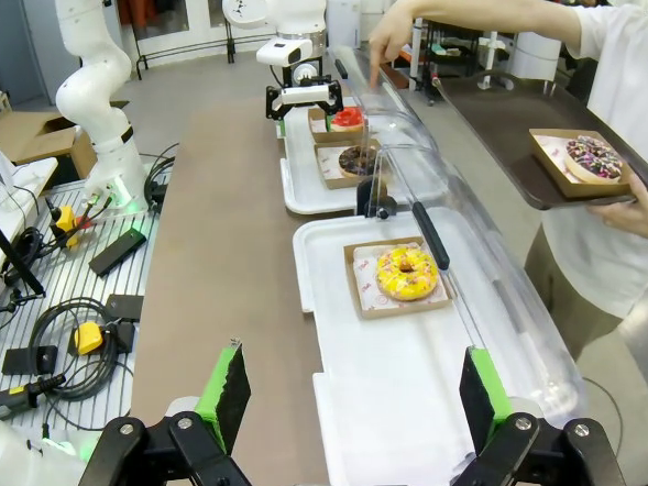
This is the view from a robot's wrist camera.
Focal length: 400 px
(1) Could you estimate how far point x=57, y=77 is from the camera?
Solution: 331 cm
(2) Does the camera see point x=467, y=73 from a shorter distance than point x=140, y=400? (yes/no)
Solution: No
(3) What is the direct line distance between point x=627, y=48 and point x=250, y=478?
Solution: 82 cm
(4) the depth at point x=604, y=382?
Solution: 130 cm
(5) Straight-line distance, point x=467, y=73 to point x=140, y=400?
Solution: 332 cm
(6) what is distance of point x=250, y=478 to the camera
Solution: 41 cm
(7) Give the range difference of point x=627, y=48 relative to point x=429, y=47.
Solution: -234 cm
